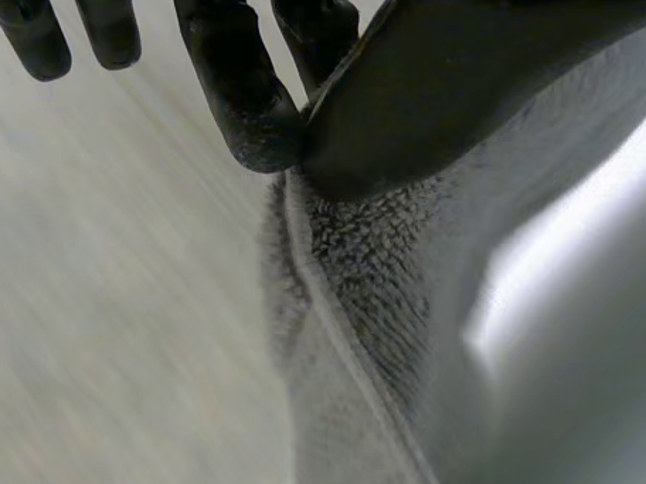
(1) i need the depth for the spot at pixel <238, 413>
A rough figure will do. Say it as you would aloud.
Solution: fifty-nine centimetres
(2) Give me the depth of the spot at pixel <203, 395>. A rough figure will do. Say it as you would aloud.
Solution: fifty-eight centimetres
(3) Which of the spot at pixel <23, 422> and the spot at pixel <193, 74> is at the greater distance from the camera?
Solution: the spot at pixel <193, 74>
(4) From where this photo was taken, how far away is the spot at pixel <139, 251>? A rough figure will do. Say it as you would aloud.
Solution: fifty-eight centimetres
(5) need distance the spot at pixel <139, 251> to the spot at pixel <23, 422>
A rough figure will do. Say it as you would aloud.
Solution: twenty centimetres
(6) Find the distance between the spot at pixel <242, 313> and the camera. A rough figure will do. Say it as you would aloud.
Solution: sixty-one centimetres
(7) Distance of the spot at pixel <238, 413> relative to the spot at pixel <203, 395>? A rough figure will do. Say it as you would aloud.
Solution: four centimetres
